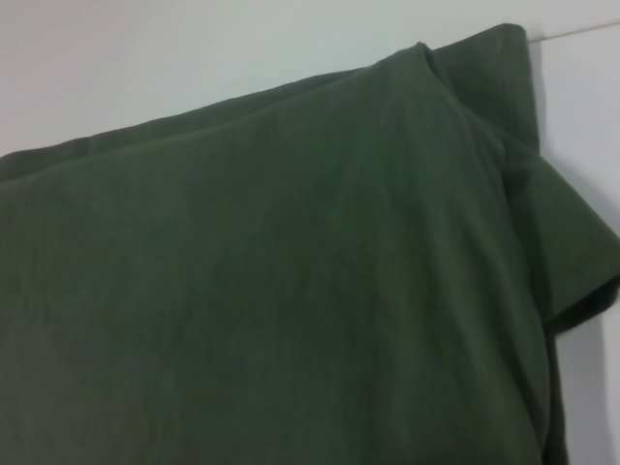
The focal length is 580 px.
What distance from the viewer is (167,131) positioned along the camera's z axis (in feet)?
1.164

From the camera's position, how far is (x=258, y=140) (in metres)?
0.314

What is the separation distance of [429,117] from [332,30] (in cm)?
10.3

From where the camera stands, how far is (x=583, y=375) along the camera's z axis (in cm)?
20.1

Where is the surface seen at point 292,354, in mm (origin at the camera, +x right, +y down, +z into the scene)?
(-10, 50, 246)

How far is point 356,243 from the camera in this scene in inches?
10.24

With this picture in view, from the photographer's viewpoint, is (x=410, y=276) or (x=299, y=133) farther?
(x=299, y=133)

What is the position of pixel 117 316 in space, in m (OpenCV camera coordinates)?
(-0.099, 0.041, 0.296)

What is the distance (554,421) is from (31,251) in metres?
0.293

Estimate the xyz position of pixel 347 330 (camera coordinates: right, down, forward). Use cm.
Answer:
(1.3, 4.0, 24.1)

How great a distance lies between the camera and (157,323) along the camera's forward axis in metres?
0.283

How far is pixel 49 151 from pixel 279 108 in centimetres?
17.2

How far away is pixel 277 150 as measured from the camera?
305mm

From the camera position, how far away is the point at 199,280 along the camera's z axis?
0.285 metres

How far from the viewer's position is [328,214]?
0.899 ft

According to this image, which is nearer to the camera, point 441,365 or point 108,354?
point 441,365

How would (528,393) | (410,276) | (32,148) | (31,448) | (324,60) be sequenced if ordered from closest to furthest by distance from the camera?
(528,393)
(410,276)
(31,448)
(324,60)
(32,148)

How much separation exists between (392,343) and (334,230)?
2.48 inches

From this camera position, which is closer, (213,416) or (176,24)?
(213,416)

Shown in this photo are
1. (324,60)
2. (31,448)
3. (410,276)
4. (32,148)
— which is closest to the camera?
(410,276)

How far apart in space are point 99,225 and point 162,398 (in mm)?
120

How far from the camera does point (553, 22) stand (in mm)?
278

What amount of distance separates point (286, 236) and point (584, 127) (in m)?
0.137
